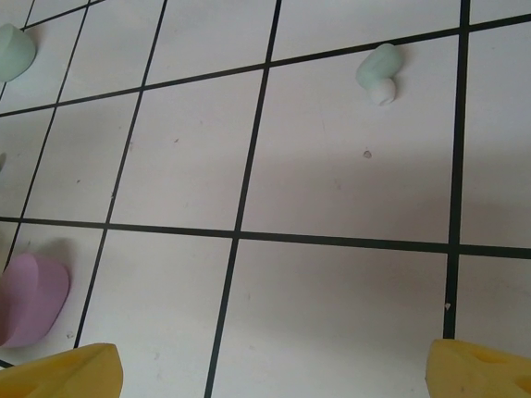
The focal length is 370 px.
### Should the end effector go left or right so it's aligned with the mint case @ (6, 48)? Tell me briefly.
Left, I think.

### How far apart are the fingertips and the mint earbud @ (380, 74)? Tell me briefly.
I estimate 13.5 cm.

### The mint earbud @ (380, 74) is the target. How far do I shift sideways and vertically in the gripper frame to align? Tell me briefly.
You'd move 5.0 cm right and 6.0 cm up.

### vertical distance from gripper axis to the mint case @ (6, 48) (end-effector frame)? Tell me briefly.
Moving 7.0 cm up aligns it.

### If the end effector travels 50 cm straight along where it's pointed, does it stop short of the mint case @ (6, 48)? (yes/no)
no

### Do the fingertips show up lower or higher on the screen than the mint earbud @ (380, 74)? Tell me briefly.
In the photo, the fingertips appear lower than the mint earbud @ (380, 74).

